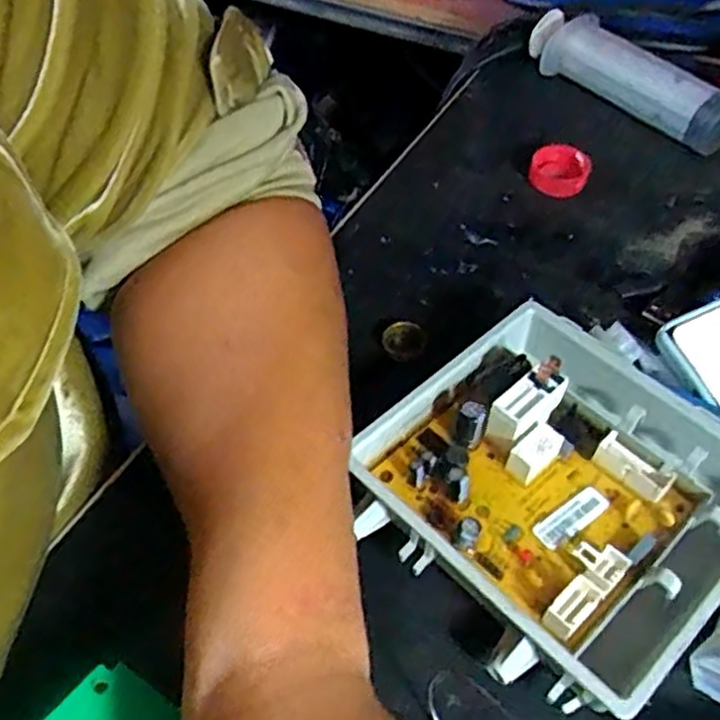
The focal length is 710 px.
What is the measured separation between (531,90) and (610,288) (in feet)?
0.57

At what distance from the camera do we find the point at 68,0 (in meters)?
0.19

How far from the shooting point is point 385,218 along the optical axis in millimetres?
376

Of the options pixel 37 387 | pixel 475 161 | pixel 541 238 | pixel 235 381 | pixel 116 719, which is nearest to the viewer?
pixel 37 387

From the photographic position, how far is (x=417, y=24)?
2.044ft

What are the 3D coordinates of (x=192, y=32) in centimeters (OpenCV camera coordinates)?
(-5.4, -10.5, 23.3)

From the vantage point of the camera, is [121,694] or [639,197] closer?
[121,694]

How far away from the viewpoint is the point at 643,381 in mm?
273

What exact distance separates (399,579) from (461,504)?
34 mm

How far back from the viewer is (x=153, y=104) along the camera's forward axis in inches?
8.74

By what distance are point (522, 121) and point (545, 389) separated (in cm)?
23.0

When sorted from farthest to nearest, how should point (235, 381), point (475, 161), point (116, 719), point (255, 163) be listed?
point (475, 161), point (255, 163), point (235, 381), point (116, 719)

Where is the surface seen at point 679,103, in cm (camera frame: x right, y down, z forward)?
(17.9, -14.3, 40.5)

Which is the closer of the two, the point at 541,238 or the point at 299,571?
the point at 299,571

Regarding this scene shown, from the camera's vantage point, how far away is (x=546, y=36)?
17.75 inches

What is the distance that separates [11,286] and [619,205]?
31.0 cm

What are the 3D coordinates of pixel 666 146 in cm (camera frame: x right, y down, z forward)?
(17.4, -12.1, 41.1)

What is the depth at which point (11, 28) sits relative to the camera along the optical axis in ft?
0.58

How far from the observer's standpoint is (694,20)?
0.47 metres

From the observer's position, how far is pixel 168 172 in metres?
0.24

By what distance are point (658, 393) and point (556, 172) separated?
154 mm

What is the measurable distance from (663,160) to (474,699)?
0.31 metres

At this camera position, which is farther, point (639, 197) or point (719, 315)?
point (639, 197)
